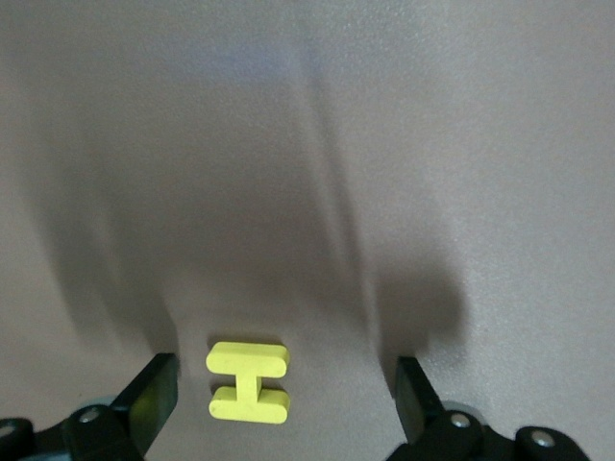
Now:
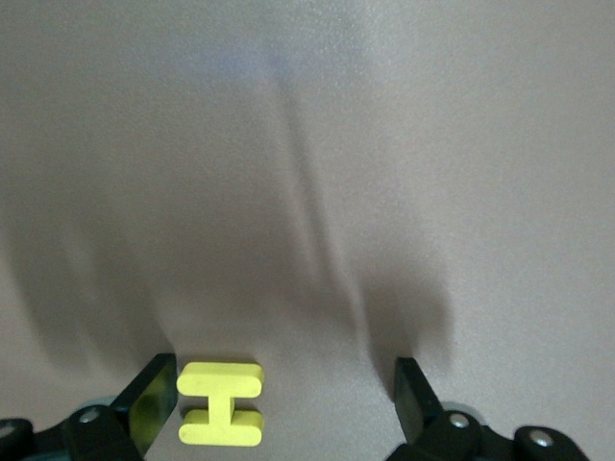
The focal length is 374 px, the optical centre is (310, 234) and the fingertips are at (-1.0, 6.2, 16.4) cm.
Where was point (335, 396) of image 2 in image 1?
[360, 379]
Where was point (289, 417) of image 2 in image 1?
[315, 398]
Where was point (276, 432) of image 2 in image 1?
[302, 411]
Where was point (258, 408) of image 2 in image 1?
[284, 388]
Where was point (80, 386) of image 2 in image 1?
[101, 361]
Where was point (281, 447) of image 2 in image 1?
[306, 425]
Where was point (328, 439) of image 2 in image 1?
[352, 420]
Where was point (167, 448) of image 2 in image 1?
[199, 420]
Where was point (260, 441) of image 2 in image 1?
[286, 419]
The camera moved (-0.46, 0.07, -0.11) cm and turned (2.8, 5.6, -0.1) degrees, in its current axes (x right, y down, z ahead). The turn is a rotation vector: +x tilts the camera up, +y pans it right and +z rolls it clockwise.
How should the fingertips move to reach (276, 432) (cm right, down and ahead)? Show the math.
Same point in image 1: (302, 411)
Lens distortion: small, but the shift is too small to rely on once the turn is undone
Estimated depth ≈ 14.8 cm
Right of the camera = (x − centre x) × depth / focal length = (276 − 310) × 14.8 / 374 = -1.3 cm
Down from the camera = (y − centre y) × depth / focal length = (432 − 234) × 14.8 / 374 = 7.8 cm
Offset = (right, down, depth) − fingertips = (-1.3, 7.8, 14.8) − (-1.0, 6.2, 16.4) = (-0.3, 1.6, -1.6) cm
Between the fingers? maybe
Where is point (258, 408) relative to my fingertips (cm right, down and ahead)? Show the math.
Same point in image 1: (284, 388)
Lens distortion: small
With the camera's turn undone = (284, 388) rotated by (-2.8, -5.6, 0.1) degrees = (246, 412)
Shift in x = 246 − 258 = -12 px
Pixels from centre = 246 − 310 = -64 px
Depth = (focal length × move right − pixels from centre × move ahead) / shift = (374 × (-0.46) − (-64) × (-0.11)) / (-12) = (-172.04 − 7.04) / (-12) = -179.08 / (-12) = 14.9 cm
Right of the camera = (x − centre x) × depth / focal length = (258 − 310) × 14.9 / 374 = -2.1 cm
Down from the camera = (y − centre y) × depth / focal length = (408 − 234) × 14.9 / 374 = 6.9 cm
Offset = (right, down, depth) − fingertips = (-2.1, 6.9, 14.9) − (-1.0, 6.2, 16.4) = (-1.1, 0.7, -1.5) cm
Between the fingers? yes
